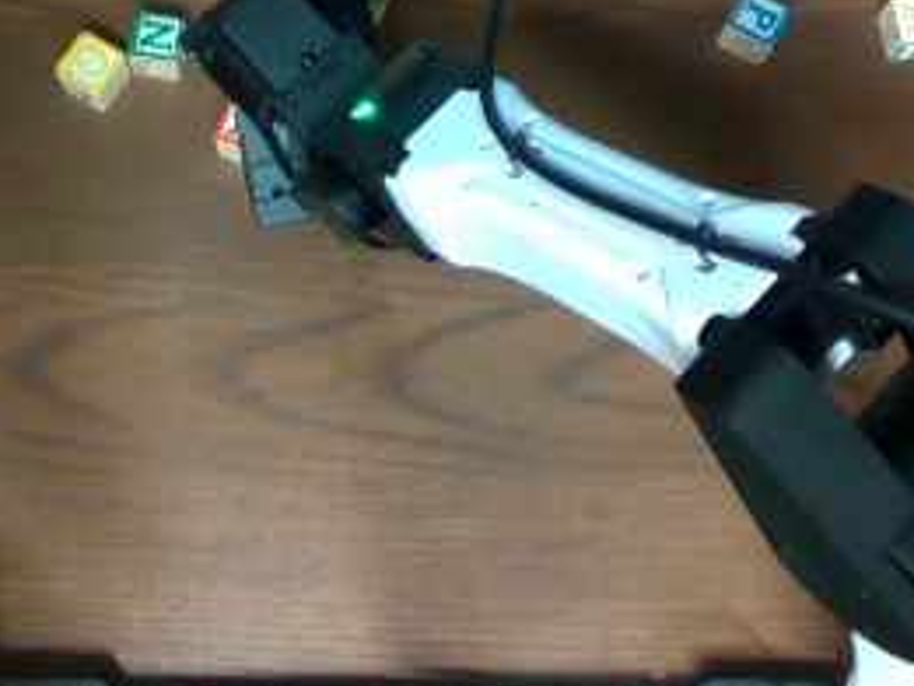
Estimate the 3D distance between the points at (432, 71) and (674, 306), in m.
0.18
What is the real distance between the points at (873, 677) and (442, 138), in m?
0.28
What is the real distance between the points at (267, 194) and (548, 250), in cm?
28.4
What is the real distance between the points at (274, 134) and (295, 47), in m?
0.13
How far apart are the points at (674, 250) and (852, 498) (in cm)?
9.5
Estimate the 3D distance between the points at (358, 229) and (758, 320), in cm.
20.5
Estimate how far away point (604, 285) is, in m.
0.54
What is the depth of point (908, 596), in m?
0.48
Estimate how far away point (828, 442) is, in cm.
47.1
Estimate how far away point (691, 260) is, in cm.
51.6
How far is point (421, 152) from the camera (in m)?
0.62
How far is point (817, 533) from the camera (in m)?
0.48
